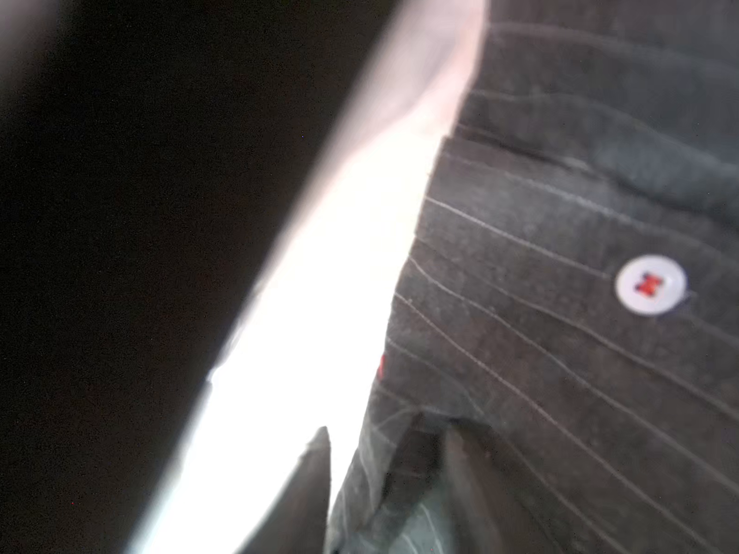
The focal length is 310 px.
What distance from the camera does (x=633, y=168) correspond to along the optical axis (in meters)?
0.07

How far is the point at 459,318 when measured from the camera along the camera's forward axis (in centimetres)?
9.1

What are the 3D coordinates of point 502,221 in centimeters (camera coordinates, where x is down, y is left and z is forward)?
(-1.5, -3.8, 8.6)

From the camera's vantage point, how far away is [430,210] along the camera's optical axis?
102 mm

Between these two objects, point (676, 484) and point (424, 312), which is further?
point (424, 312)

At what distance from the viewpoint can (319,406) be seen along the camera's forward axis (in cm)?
15.2

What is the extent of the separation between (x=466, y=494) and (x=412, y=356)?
3.8cm

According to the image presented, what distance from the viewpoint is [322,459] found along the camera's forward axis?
8.4 cm

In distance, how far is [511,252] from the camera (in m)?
0.08

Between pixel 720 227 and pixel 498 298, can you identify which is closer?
pixel 720 227

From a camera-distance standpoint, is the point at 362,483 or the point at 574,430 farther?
the point at 362,483

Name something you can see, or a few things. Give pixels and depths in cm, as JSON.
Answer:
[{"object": "shirt", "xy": [609, 383], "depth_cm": 6.7}, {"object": "white button", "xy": [651, 285], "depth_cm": 6.5}]

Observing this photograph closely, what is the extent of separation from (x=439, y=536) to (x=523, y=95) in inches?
4.71

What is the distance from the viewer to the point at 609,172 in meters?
0.07

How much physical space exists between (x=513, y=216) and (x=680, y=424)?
0.05m

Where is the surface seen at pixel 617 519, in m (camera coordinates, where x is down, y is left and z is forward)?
(0.046, -0.051, 0.062)

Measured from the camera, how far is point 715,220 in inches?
2.32
